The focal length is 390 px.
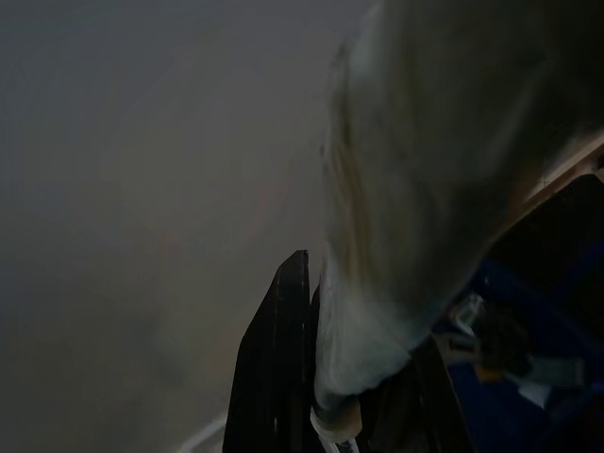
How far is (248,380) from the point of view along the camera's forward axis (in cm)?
6.5

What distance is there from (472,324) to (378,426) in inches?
34.06

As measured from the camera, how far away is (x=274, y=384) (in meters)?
0.06

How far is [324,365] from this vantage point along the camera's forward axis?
0.07 metres

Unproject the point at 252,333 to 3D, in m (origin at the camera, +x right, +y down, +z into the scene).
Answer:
(-0.010, 0.020, 0.071)

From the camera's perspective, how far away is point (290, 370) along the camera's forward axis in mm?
65

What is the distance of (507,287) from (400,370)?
3.065 ft

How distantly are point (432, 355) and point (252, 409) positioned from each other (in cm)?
3.3

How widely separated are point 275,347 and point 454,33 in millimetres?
59

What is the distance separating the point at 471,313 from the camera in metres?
0.85

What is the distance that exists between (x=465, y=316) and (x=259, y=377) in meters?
0.88

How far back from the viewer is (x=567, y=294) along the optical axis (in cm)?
86.7

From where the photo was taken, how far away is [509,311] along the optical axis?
855 millimetres

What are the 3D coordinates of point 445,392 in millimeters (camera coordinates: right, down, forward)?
(24, 29, 66)

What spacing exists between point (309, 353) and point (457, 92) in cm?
5.0

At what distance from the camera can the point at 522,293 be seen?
0.88 m

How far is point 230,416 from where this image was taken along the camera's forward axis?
0.06m

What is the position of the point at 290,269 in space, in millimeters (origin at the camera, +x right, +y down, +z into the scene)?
(-4, 10, 84)
